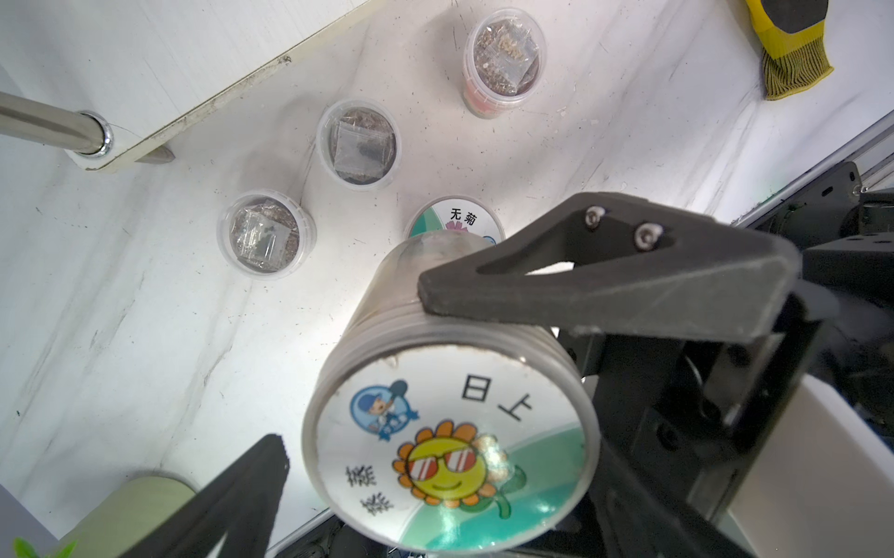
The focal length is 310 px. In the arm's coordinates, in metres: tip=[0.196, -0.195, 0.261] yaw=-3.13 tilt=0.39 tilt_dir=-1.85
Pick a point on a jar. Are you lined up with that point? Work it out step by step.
Jar: pixel (450, 435)
Spot straight below the gripper: (440, 452)
Offset right in the image ≈ 0.002 m
Offset up in the image ≈ 0.012 m
Image right, in the arm's axes = (cos(yaw), sin(yaw)) = (cos(-3.13), sin(-3.13)) = (-1.000, -0.012)
Image up, in the arm's axes = (-sin(yaw), cos(yaw)) = (0.012, -1.000)
Move = offset right · image right + offset up · image up = 0.002 · (-1.000, -0.012) + 0.012 · (0.012, -1.000) = (-0.002, -0.012) m
Target = tip + move = (0.196, -0.195) + (-0.002, -0.012) = (0.194, -0.207) m
Length of the move = √((-0.002)² + (-0.012)²) = 0.012 m
Lined up (within 0.02 m)? 0.012 < 0.02, so yes
